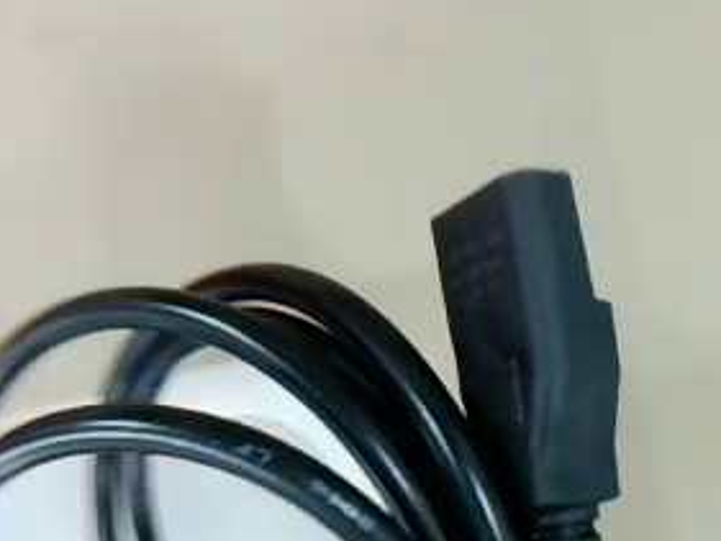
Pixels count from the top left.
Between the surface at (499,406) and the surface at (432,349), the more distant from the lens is the surface at (432,349).
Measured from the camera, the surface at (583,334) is twelve centimetres away.
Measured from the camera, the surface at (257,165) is forty-one centimetres away.
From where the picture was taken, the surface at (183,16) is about forty-one centimetres away.
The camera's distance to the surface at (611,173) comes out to thirty-eight centimetres.
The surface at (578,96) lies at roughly thirty-seven centimetres from the camera.
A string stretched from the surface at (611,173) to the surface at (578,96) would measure four centimetres.
